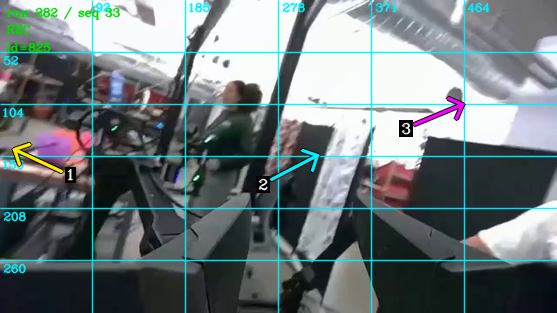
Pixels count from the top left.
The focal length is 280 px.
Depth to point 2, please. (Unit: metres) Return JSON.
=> {"estimate_m": 3.66}
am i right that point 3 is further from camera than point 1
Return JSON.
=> {"estimate": true}
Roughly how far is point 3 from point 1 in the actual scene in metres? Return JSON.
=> {"estimate_m": 4.50}
